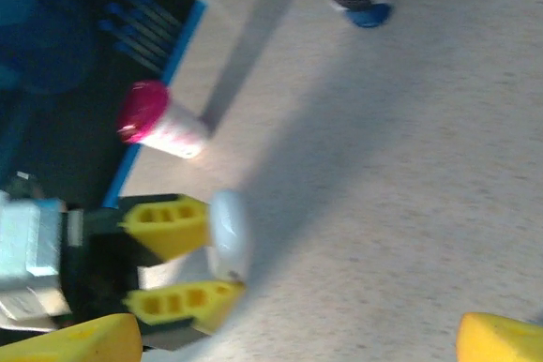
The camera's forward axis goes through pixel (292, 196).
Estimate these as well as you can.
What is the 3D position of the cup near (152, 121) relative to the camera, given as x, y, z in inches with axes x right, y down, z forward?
-7.3, -3.9, 19.0
